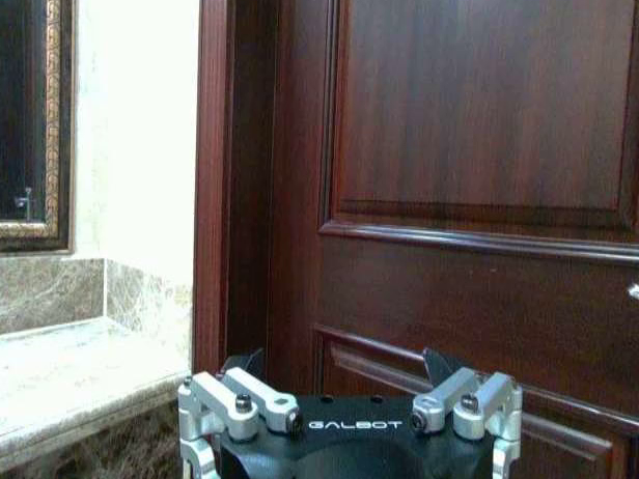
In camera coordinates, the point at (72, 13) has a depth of 0.756 m.
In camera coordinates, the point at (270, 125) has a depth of 0.642 m.
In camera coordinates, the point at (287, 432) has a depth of 0.128 m.
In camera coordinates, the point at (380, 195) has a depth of 0.526 m.
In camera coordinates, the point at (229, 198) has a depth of 0.584 m.
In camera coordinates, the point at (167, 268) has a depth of 0.674 m.
